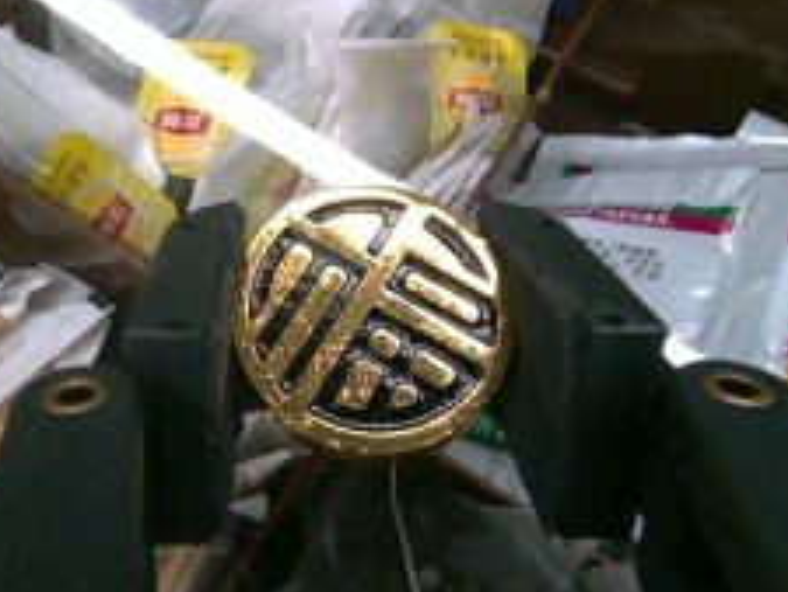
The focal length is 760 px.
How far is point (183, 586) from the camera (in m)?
0.113
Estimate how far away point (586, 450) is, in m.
0.073
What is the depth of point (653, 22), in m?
0.183
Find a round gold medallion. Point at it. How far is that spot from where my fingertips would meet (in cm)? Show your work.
Where the fingertips would meet: at (356, 250), depth ~ 11.2 cm
Round gold medallion: at (372, 355), depth ~ 8.6 cm
Forward = object depth - fingertip depth = 8.6 - 11.2 = -2.6 cm
Right of the fingertips ~ 0.0 cm
Down from the fingertips ~ 1.0 cm
Straight-line distance = sqrt(forward**2 + right**2 + down**2) = sqrt((-2.6)**2 + 0.0**2 + 1.0**2) = 2.8 cm
